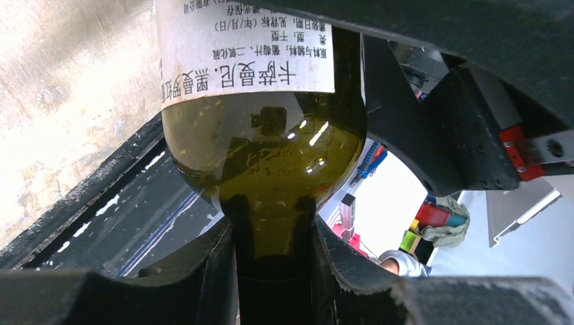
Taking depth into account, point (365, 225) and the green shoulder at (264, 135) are 104.1 cm apart.
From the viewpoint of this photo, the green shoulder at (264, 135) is 8.2 cm away.
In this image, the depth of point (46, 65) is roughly 14.9 cm.
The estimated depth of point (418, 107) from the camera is 14.6 cm.
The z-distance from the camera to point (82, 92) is 16.8 cm.
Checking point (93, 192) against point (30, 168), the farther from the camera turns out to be point (93, 192).
